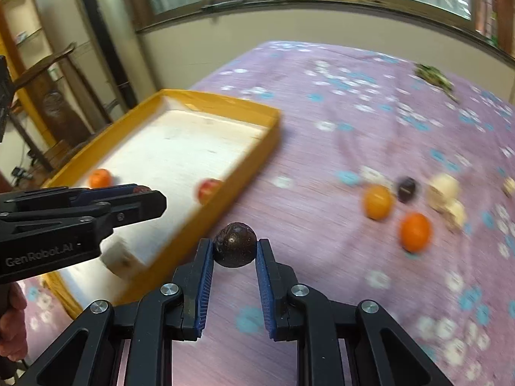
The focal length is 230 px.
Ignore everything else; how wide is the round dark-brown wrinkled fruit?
Roughly 2.2 centimetres.
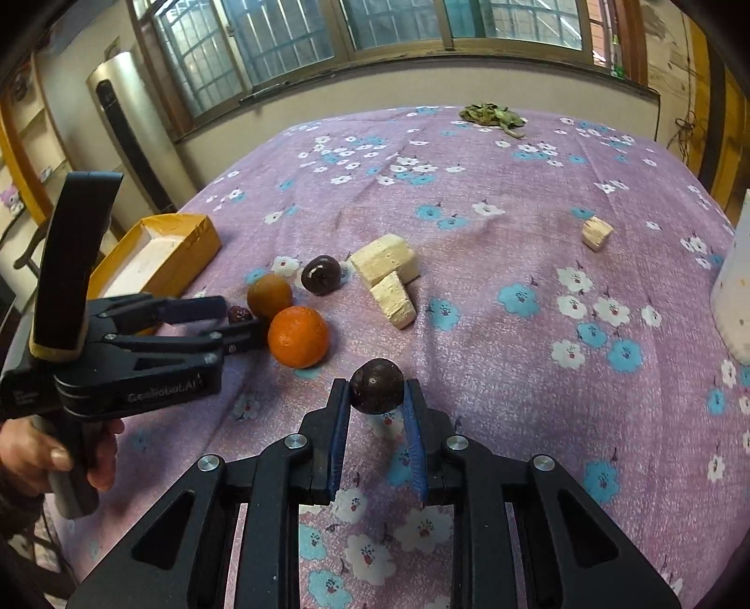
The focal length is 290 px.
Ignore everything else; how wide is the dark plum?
Roughly 2.2 centimetres.
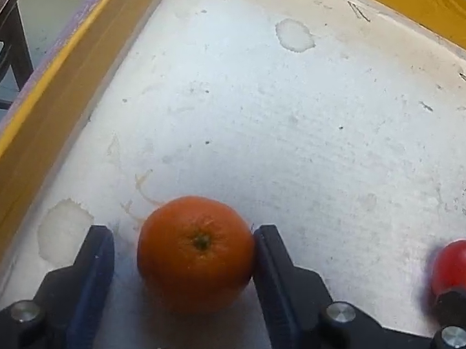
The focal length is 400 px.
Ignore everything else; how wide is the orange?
Roughly 3.3 centimetres.
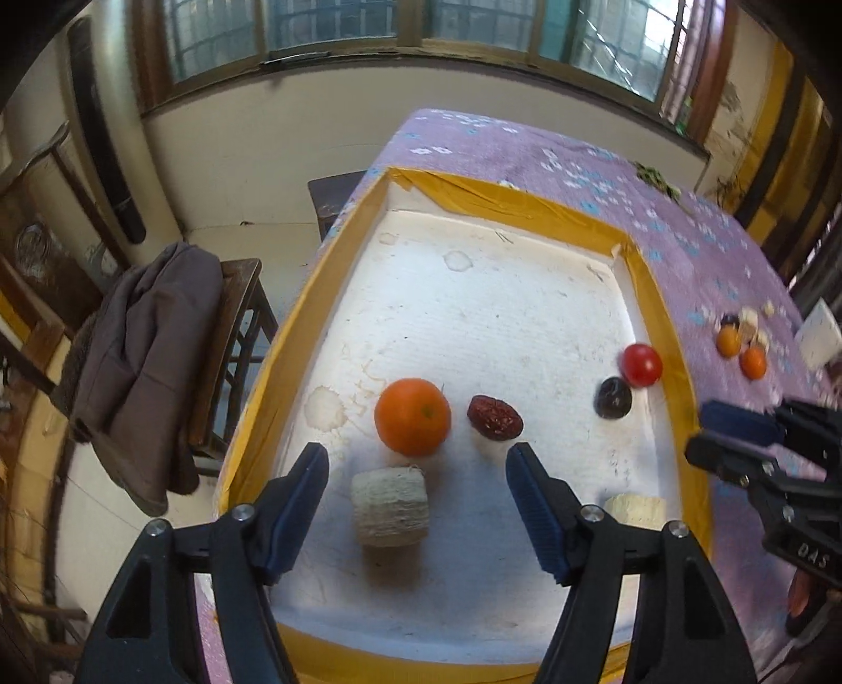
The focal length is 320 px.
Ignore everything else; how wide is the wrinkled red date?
Roughly 2.0 centimetres.
